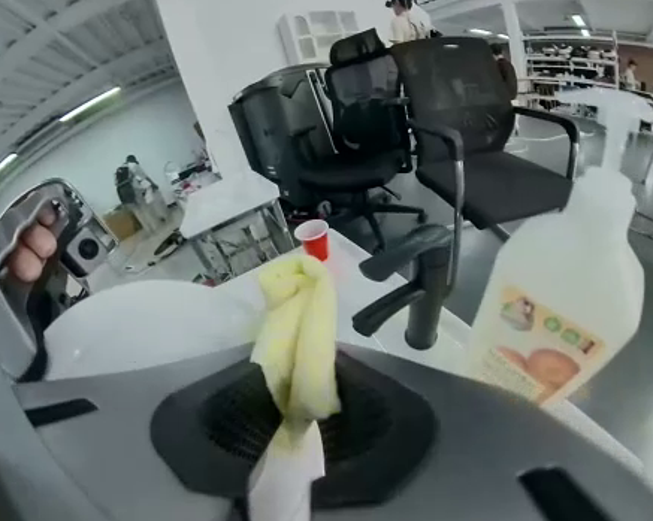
Query: What's the distance from my viewpoint to the cloth at x=298, y=345? Tell me briefly.
Result: 9 cm.
Query: Range to the surface at x=356, y=24? Tell me briefly.
Result: 200 cm.
Query: For this image, determine the depth of the surface at x=189, y=208. Tell me briefly.
Result: I'd estimate 111 cm.
Query: What's the depth to the surface at x=226, y=127? Tell me briefly.
Result: Depth: 141 cm.
Query: Give the 3D distance separating the surface at x=189, y=208 and the surface at x=226, y=127. Tell me briefly.
Result: Approximately 78 cm.
Query: Which is nearer to us in this shot, the surface at x=434, y=108 or the surface at x=187, y=135? Tell me briefly.
Result: The surface at x=434, y=108, by the look of it.
